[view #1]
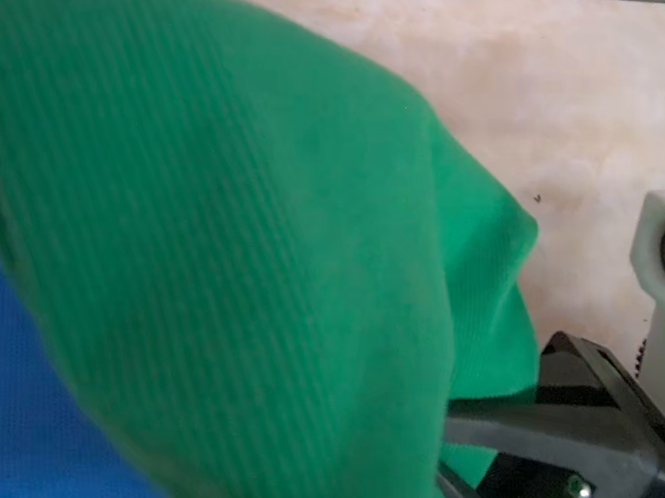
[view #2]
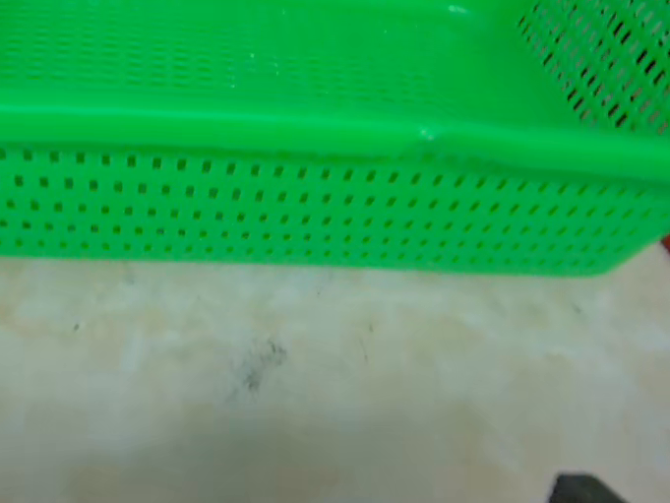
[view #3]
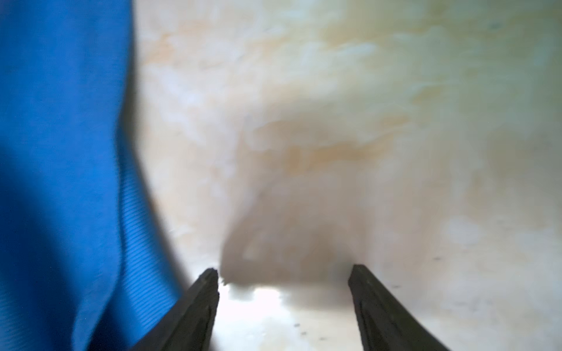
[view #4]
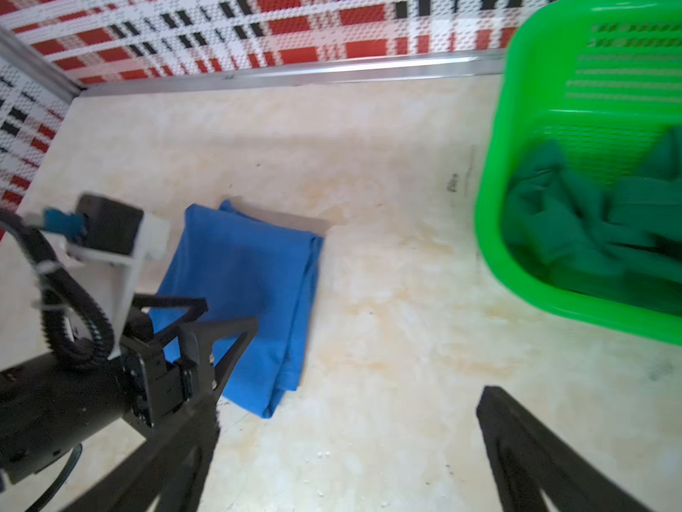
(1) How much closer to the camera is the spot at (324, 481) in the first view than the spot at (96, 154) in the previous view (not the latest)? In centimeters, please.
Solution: 2.8 cm
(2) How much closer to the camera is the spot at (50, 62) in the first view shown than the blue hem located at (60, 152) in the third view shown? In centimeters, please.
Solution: 3.4 cm
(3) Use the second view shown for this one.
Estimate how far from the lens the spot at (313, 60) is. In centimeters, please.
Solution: 34.9 cm
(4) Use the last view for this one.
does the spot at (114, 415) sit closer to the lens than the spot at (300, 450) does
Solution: Yes
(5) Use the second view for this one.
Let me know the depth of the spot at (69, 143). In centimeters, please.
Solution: 15.2 cm
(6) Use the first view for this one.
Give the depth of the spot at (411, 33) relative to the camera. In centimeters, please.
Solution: 29.6 cm
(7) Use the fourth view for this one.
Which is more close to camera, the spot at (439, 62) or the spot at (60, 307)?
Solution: The spot at (60, 307)
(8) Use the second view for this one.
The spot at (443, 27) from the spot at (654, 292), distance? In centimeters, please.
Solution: 18.0 cm
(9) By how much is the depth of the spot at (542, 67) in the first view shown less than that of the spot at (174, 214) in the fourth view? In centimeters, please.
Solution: 10.7 cm
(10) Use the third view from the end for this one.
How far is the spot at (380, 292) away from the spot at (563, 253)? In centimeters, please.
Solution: 6.8 cm
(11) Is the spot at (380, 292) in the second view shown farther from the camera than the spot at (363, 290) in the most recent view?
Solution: No
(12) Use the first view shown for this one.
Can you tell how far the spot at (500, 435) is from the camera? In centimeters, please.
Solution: 15.2 cm
